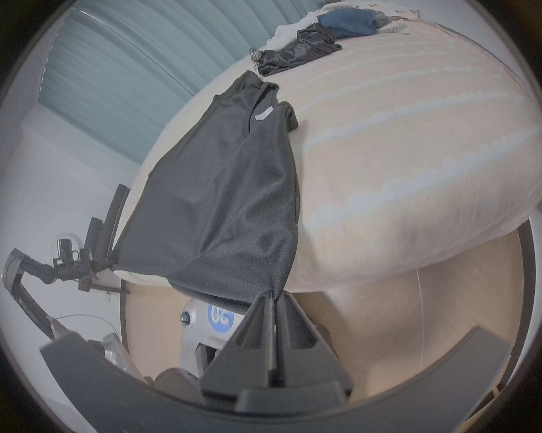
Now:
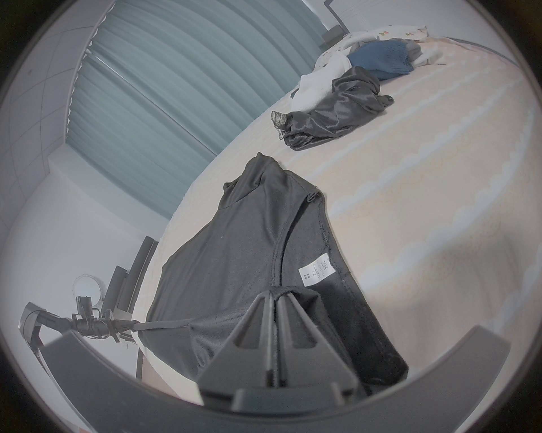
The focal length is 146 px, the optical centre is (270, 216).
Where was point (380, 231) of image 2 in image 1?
[298, 99]
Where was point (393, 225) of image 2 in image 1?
[306, 96]
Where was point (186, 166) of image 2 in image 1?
[162, 107]
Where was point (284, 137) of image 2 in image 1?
[258, 67]
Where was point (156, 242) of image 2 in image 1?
[128, 189]
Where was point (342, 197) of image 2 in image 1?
[284, 92]
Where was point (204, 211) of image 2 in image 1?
[185, 131]
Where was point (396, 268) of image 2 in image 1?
[302, 108]
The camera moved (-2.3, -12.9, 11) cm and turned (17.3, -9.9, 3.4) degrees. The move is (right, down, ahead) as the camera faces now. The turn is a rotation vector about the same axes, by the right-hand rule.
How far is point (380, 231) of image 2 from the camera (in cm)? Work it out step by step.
Same point in image 1: (298, 99)
Lens distortion: too large to triangulate
Depth by eye ≈ 10.3 cm
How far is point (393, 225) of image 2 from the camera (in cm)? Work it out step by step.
Same point in image 1: (306, 96)
Lens distortion: too large to triangulate
Depth by eye ≈ 9.7 cm
